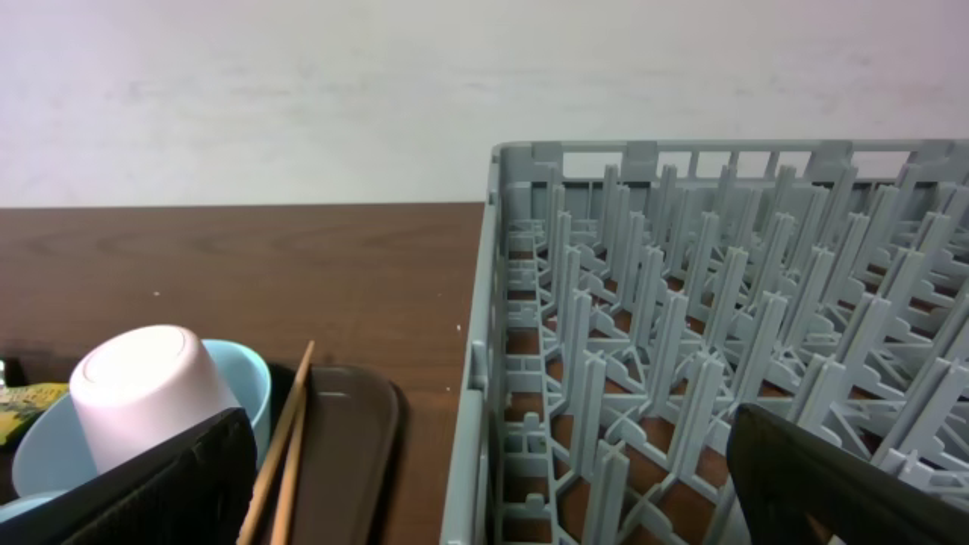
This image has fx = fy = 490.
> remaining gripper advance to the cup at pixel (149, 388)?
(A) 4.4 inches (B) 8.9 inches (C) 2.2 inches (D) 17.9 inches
(A) 4.4 inches
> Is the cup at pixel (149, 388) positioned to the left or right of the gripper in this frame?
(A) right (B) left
(B) left
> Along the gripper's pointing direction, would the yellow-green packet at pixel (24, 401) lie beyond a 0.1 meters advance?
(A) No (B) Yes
(B) Yes
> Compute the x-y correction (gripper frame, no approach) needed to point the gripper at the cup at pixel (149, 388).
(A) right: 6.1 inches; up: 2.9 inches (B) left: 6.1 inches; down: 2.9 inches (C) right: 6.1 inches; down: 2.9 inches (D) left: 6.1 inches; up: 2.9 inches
(B) left: 6.1 inches; down: 2.9 inches
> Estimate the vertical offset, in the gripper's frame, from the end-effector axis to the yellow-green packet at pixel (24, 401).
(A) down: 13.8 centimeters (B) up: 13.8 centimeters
(A) down: 13.8 centimeters
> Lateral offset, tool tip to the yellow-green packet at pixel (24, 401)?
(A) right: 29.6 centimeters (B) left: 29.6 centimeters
(B) left: 29.6 centimeters
